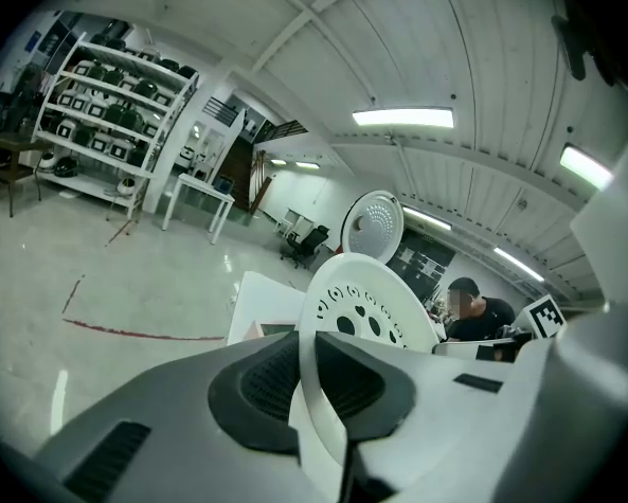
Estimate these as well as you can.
Can you tell how far the spot at pixel (x=455, y=265) is from the camera in metres?
3.72

How distant is the spot at pixel (x=290, y=297) from the spot at pixel (x=362, y=182) in metres?
3.90

What's the range from the camera to the spot at pixel (x=199, y=169) in metres?
3.43

